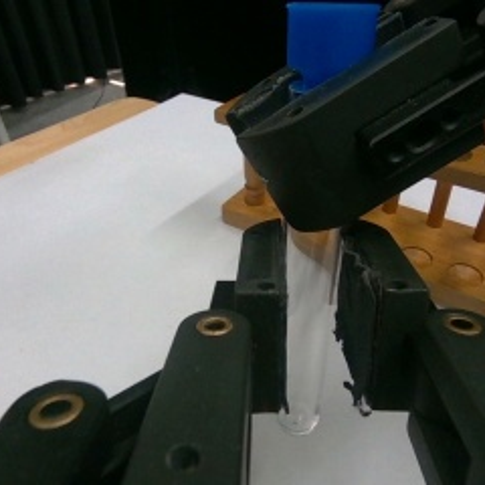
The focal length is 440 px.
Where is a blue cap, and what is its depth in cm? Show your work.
Position in the image: (332, 27)
Opposite edges: (287, 47), (372, 47)
Apparent span = 372 - 287 = 85 px
True span ≈ 1.3 cm
Depth = focal length × true span / apparent span = 440 × 1.3 / 85 = 6.7 cm
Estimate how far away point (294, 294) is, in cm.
8.5
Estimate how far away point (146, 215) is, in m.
0.327
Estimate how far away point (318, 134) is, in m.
0.073
